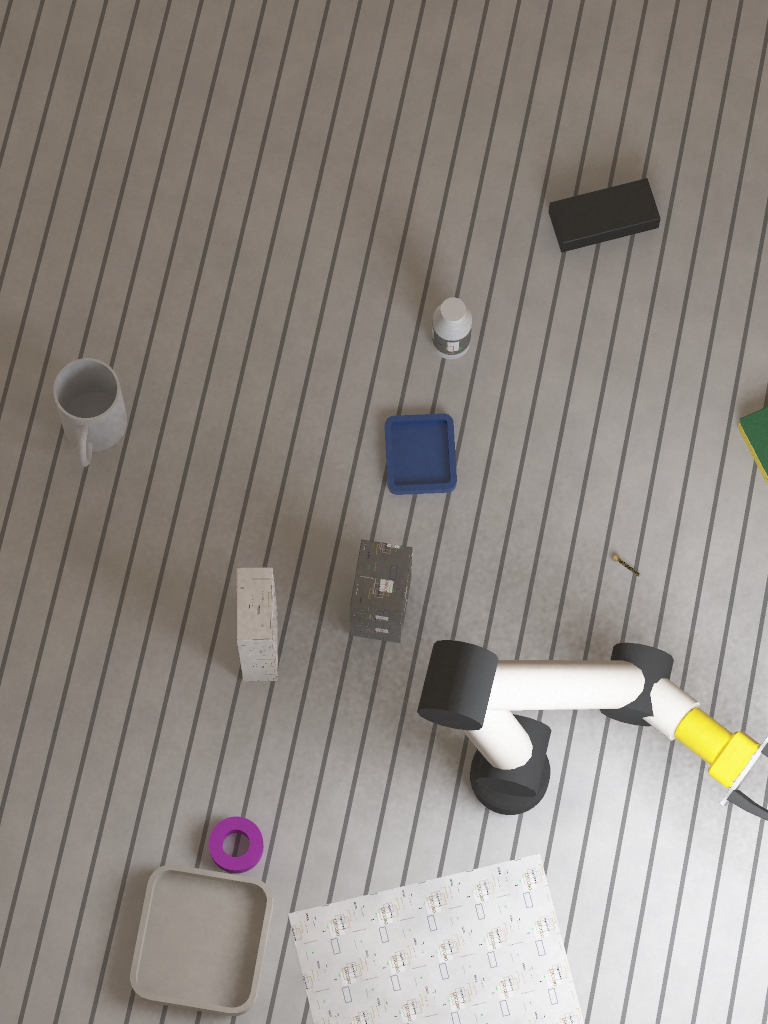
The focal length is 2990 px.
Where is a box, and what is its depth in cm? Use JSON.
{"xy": [380, 591], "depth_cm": 340.8}
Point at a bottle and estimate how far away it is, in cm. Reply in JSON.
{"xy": [451, 329], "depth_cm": 354.7}
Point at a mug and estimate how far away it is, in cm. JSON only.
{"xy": [90, 406], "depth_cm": 360.2}
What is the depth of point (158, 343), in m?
3.631
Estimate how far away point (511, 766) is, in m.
3.314
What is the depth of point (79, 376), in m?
3.549
